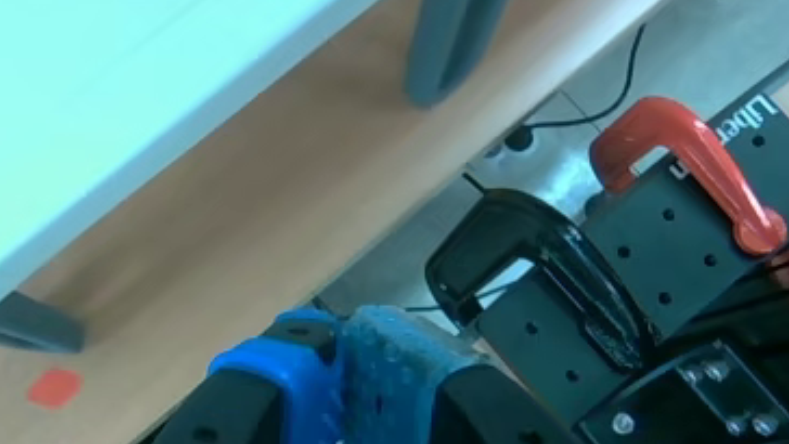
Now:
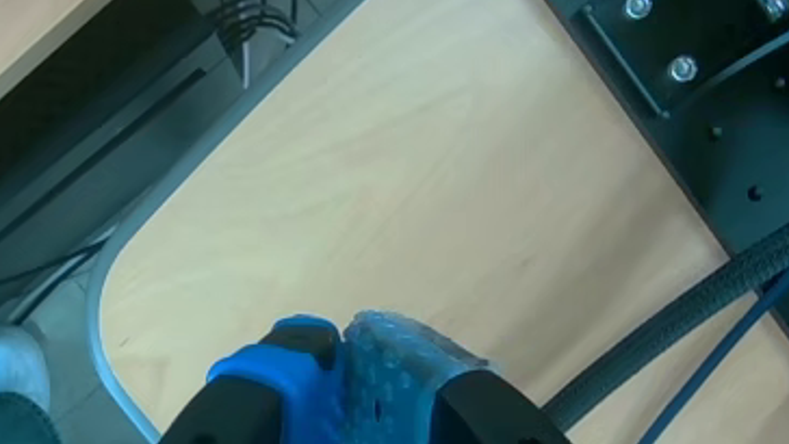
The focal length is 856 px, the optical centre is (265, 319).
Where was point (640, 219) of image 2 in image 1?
out of view
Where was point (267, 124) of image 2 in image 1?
out of view
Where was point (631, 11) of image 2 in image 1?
[618, 428]
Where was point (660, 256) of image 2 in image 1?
out of view
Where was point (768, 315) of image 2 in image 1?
out of view
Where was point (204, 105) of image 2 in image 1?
hidden
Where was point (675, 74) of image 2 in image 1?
out of view
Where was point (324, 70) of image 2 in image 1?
out of view
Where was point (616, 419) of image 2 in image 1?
out of view
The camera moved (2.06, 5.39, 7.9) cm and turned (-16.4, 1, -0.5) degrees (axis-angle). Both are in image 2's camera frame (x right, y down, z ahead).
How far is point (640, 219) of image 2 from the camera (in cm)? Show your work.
Match in image 1: out of view, so can't triangulate
Estimated depth ≈ 34.9 cm
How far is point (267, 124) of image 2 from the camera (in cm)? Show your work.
Match in image 1: out of view, so can't triangulate
Estimated depth ≈ 35.0 cm
